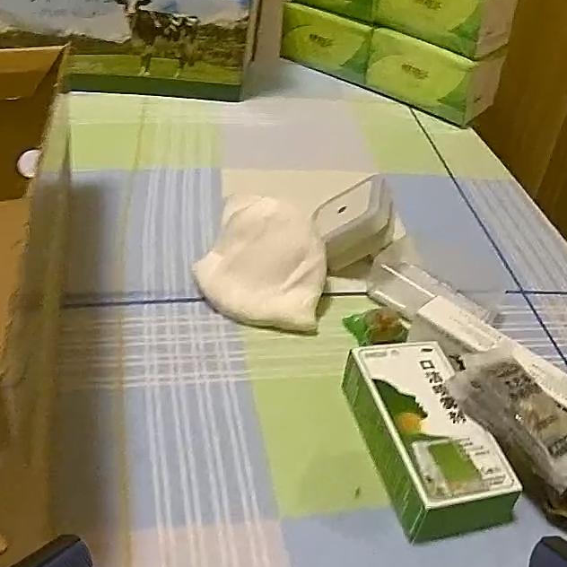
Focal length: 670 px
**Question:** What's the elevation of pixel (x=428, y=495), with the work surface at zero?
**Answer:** Approximately 0.031 m.

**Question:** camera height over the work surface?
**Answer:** Approximately 0.282 m.

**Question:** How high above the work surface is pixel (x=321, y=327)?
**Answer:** Approximately 0.000 m.

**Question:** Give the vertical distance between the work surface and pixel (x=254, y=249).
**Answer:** Approximately 0.033 m.

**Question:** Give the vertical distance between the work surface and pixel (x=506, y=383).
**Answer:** Approximately 0.050 m.

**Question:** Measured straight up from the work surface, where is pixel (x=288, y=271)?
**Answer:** Approximately 0.025 m.

